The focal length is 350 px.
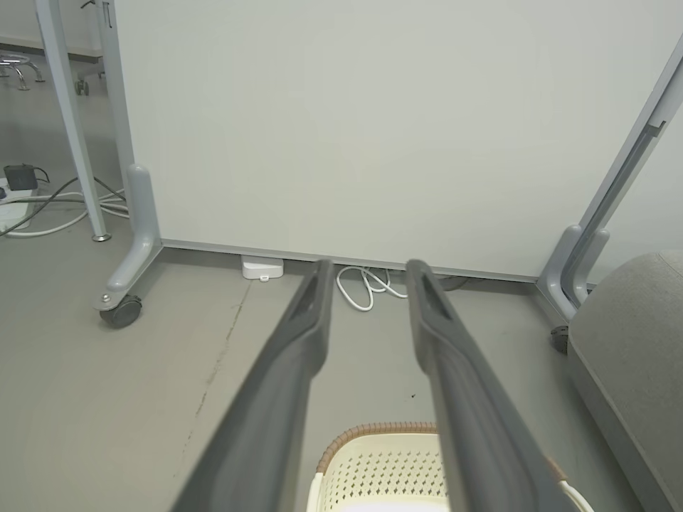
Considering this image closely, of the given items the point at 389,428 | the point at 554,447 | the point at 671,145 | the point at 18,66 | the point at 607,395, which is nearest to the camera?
the point at 389,428

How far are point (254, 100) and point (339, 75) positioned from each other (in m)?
0.155

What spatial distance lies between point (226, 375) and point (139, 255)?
0.310 metres

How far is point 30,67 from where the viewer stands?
78.42 inches

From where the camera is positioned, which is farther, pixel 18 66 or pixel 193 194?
pixel 18 66

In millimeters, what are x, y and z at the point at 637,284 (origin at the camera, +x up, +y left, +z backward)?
(-46, -471, -501)

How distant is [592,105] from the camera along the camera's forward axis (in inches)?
23.75

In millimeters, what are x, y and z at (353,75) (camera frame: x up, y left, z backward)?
(311, -22, -588)

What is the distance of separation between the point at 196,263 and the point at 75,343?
27.8 centimetres

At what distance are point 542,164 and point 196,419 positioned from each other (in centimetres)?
78.4

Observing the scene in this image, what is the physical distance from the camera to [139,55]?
0.578 meters

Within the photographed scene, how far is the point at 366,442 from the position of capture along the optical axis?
1.353 feet

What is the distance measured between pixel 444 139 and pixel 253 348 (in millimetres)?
538

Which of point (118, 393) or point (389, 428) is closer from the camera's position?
point (389, 428)

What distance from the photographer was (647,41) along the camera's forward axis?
1.756 feet

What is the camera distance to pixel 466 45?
1.821 ft

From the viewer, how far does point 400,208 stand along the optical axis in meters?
0.739

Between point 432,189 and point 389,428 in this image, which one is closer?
point 389,428

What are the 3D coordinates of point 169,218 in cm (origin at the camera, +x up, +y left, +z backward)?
(7.8, 35.4, -75.6)

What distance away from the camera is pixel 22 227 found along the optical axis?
877 mm

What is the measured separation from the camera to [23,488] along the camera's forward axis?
45.7 centimetres

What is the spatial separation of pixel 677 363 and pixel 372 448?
1.370 feet

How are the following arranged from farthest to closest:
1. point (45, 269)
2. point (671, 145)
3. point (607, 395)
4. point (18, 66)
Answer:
point (18, 66) > point (45, 269) > point (671, 145) > point (607, 395)
